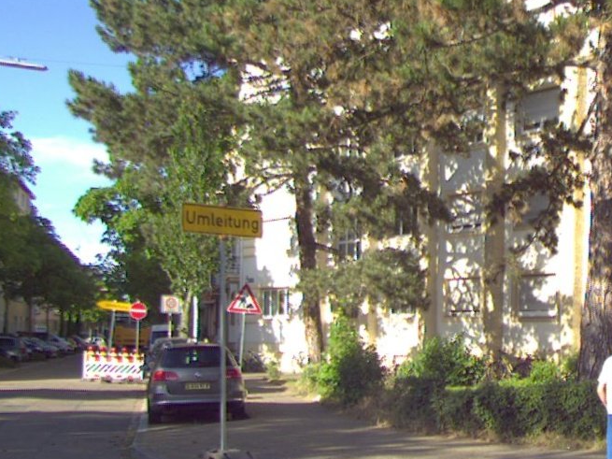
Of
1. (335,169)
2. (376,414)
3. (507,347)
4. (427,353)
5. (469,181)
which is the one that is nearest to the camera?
(376,414)

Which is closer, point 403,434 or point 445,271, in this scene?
point 403,434

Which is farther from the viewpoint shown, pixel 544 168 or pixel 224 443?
pixel 544 168

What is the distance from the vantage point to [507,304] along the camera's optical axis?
3254 centimetres

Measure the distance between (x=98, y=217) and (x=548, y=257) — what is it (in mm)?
15769

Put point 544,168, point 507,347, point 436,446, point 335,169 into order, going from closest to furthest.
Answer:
point 436,446
point 544,168
point 335,169
point 507,347

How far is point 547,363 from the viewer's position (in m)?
24.7

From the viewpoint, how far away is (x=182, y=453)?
11.6 meters

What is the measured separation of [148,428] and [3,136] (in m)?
29.3

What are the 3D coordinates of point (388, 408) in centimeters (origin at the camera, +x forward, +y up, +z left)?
(1596, -297, -141)

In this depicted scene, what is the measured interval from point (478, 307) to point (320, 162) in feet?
34.9

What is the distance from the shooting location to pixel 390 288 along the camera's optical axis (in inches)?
1092

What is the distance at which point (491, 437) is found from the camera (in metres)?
13.3

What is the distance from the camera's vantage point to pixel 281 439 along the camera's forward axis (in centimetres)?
1304

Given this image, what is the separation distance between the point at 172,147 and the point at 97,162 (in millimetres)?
6306

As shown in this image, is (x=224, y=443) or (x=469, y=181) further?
(x=469, y=181)

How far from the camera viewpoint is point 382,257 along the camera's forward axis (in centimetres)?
2973

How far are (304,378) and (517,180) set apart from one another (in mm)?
10535

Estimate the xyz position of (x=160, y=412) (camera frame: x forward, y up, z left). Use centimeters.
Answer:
(1926, -357, 287)

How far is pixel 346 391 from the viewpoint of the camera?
19.2 metres

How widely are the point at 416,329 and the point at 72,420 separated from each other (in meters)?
20.6

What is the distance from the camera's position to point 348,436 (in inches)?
523

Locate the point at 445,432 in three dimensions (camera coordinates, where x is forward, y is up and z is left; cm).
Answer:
(1401, -300, -212)
